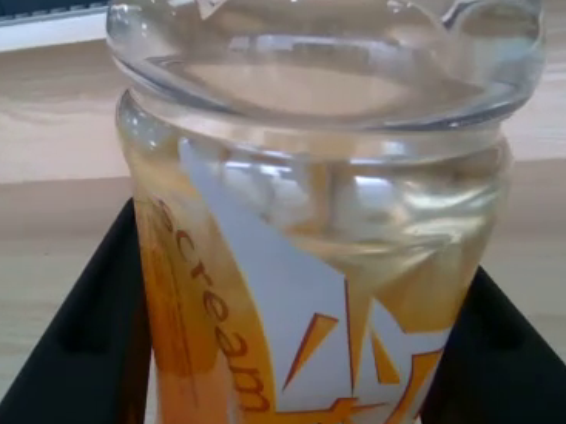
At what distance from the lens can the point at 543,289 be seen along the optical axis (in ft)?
1.067

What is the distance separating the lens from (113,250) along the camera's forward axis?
0.100 metres

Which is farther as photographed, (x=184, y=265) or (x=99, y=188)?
(x=99, y=188)

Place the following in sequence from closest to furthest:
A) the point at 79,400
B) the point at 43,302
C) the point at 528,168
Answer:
the point at 79,400 → the point at 43,302 → the point at 528,168

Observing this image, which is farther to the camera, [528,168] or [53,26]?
[528,168]

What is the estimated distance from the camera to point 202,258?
77 millimetres

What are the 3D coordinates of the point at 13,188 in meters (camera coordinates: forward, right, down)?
(0.563, -0.314, -0.027)

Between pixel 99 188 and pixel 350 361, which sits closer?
pixel 350 361

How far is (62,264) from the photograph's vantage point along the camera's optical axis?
0.396 m

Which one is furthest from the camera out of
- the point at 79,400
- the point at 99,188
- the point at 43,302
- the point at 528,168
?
the point at 99,188

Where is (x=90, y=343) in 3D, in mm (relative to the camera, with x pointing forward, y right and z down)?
(82, -32, 22)

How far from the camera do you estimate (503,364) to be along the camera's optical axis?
0.081m

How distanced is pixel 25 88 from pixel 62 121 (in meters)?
0.051

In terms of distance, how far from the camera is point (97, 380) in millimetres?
73

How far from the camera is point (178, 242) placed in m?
0.079

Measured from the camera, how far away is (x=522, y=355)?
0.082m

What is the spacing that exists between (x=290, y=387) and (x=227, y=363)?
11 mm

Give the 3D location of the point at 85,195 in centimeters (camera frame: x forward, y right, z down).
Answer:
(52.0, -20.9, -1.8)

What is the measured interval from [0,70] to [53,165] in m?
0.115

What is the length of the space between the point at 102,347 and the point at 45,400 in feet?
0.044

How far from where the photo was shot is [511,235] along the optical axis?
377mm

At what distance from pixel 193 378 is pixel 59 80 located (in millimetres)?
510

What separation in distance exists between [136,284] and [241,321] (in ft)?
0.086
